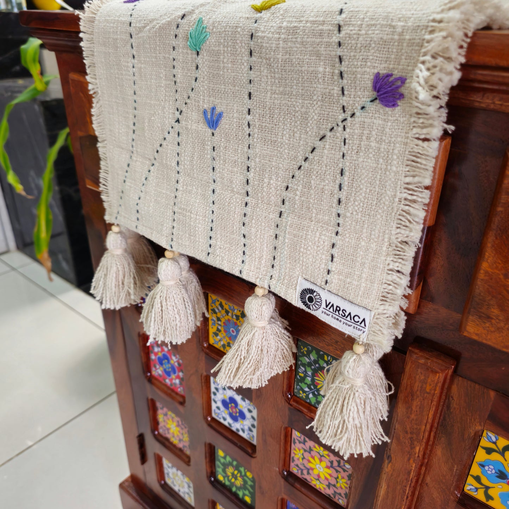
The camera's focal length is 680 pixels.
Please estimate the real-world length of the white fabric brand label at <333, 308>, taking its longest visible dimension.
Around 62 mm.
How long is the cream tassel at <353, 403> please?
Around 88 mm.
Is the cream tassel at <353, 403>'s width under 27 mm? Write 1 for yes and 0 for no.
0
